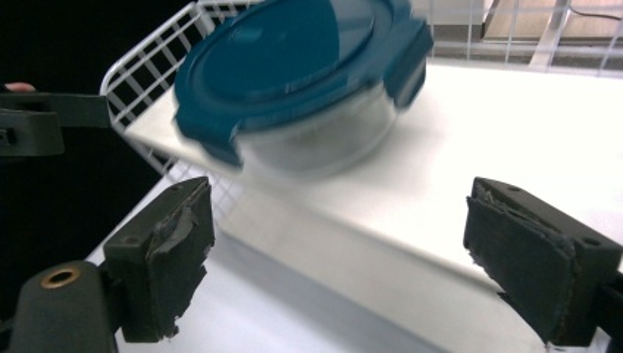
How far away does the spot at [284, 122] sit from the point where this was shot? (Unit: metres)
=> about 0.15 metres
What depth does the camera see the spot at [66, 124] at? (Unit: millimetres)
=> about 240 millimetres
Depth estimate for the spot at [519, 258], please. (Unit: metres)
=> about 0.08 metres
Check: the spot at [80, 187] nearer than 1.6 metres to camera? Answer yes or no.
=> yes
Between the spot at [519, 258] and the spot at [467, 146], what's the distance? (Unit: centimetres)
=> about 14 centimetres
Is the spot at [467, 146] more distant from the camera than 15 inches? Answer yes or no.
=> no
